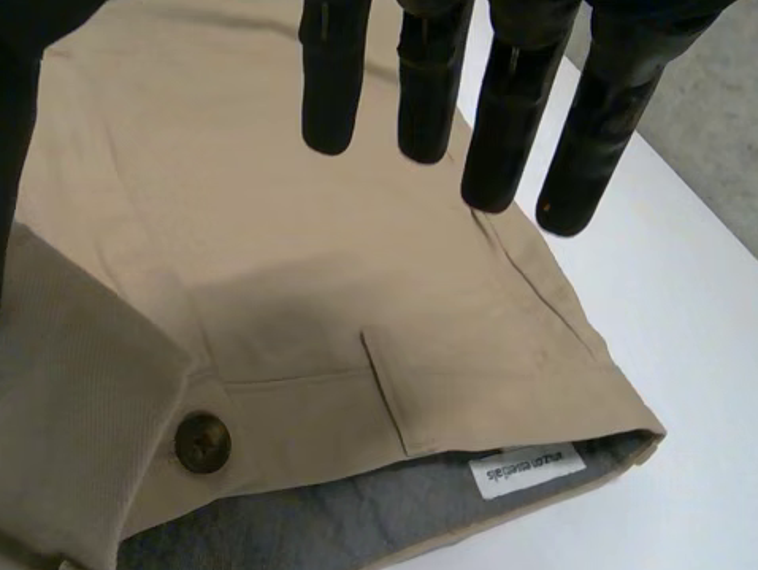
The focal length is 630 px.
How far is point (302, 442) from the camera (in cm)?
22.2
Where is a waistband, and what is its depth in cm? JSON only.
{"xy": [305, 429], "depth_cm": 22.5}
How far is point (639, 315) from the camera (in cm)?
42.2
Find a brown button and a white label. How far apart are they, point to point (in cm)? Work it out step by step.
Brown button: at (205, 442), depth ≈ 19.5 cm
White label: at (527, 469), depth ≈ 27.5 cm
Offset across the image ≈ 13.0 cm
Depth offset = 27.5 - 19.5 = 8.0 cm
Distance = √(offset across the image² + depth offset²) = √(13.0² + 8.0²) = 15.3 cm
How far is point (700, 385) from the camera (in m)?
0.403
